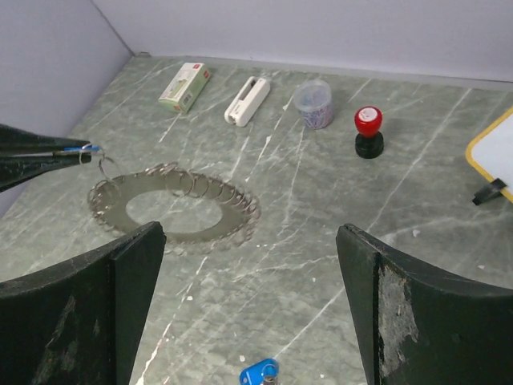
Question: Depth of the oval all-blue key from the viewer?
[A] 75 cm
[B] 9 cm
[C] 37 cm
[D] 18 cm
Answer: C

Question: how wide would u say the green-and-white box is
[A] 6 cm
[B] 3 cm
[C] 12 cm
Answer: A

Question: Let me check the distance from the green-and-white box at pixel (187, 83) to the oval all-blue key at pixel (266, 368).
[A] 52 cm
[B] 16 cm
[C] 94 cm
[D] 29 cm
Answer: A

